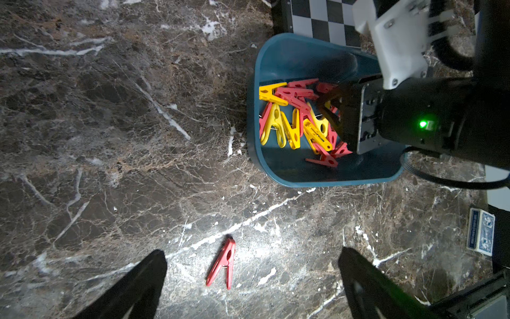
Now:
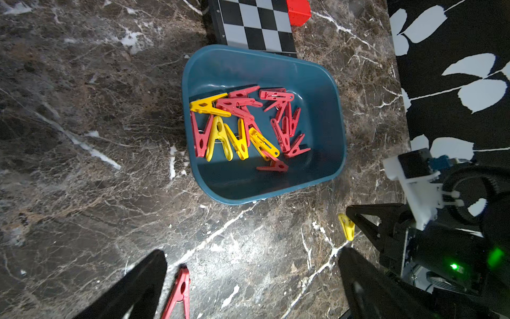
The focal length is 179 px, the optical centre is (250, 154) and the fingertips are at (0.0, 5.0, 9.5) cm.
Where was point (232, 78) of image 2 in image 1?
[293, 68]
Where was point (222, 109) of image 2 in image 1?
[280, 97]
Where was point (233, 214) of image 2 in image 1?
[278, 199]
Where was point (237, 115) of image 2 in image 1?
[293, 105]
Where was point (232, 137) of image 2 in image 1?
[286, 125]
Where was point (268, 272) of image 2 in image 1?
[304, 264]
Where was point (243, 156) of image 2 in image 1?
[295, 145]
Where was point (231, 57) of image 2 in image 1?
[298, 47]
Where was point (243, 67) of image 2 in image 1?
[306, 59]
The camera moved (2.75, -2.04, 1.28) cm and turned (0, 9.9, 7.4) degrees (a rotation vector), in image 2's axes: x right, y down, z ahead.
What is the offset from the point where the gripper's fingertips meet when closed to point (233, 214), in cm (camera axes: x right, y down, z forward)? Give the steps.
In image 1: (278, 199)
Lens distortion: small
Without the rotation = (278, 199) rotated by (0, -9.9, -7.4) degrees = (252, 196)
Parallax in x = 252 − 233 = 19 px
Pixels from centre = 252 − 250 = 2 px
Depth = (focal length × move right − pixels from centre × move ahead) ÷ parallax = (179 × 2.75 − 2 × 1.28) ÷ 19 = (492.25 − 2.56) ÷ 19 = 489.69 ÷ 19 = 25.8 cm
Right of the camera ≈ -2.5 cm
Down from the camera ≈ 7.9 cm
From the fingertips = (right, down, depth) − fingertips = (-2.5, 7.9, 25.8) − (0.0, 5.0, 9.5) = (-2.5, 2.9, 16.3) cm
Would the fingertips close on that exact spot? no
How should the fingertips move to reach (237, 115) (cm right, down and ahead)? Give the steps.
In image 1: (293, 105)
Lens distortion: small
Without the rotation = (293, 105) rotated by (0, -9.9, -7.4) degrees = (255, 103)
Parallax in x = 255 − 237 = 18 px
Pixels from centre = 255 − 250 = 5 px
Depth = (focal length × move right − pixels from centre × move ahead) ÷ parallax = (179 × 2.75 − 5 × 1.28) ÷ 18 = (492.25 − 6.4) ÷ 18 = 485.85 ÷ 18 = 27.0 cm
Right of the camera ≈ -2.0 cm
Down from the camera ≈ -5.5 cm
From the fingertips = (right, down, depth) − fingertips = (-2.0, -5.5, 27.0) − (0.0, 5.0, 9.5) = (-2.0, -10.5, 17.5) cm
Would the fingertips close on that exact spot? no
